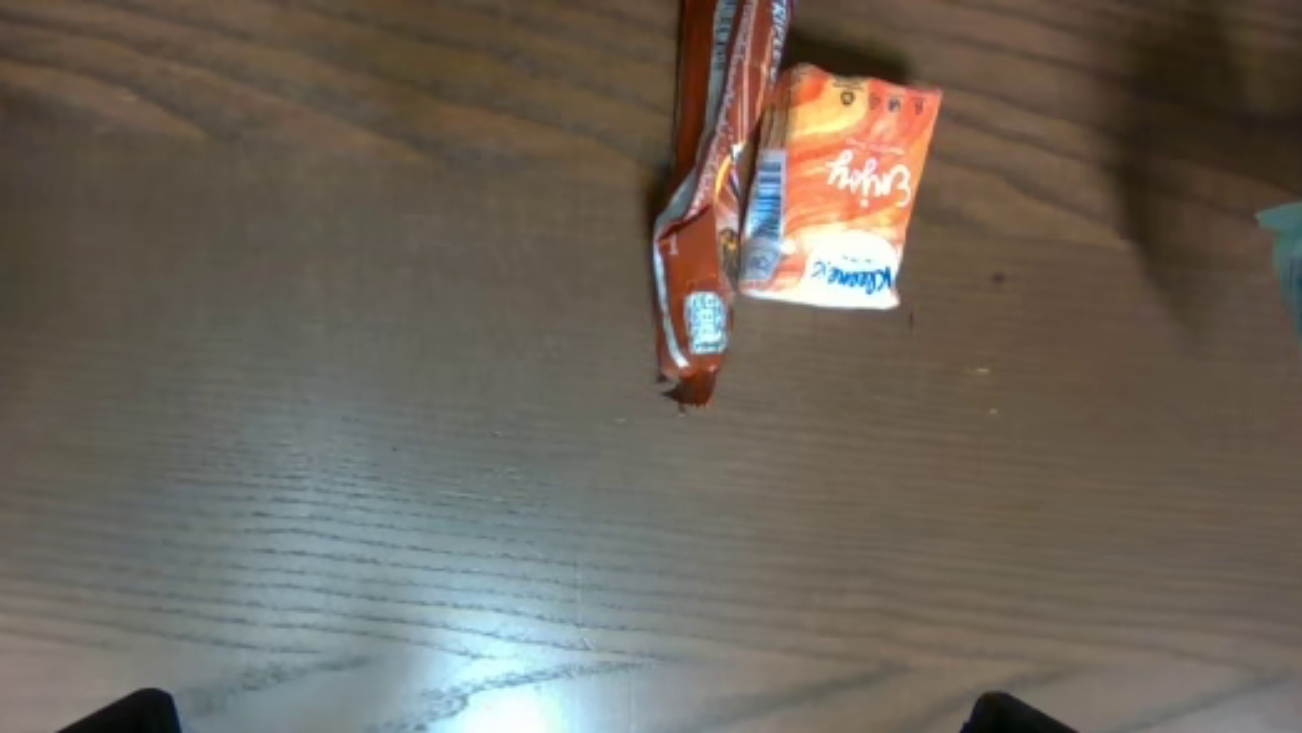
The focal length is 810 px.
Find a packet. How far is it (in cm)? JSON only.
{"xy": [846, 133], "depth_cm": 25.7}
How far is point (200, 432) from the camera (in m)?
0.282
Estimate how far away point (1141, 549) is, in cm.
34.5
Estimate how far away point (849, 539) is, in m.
0.325
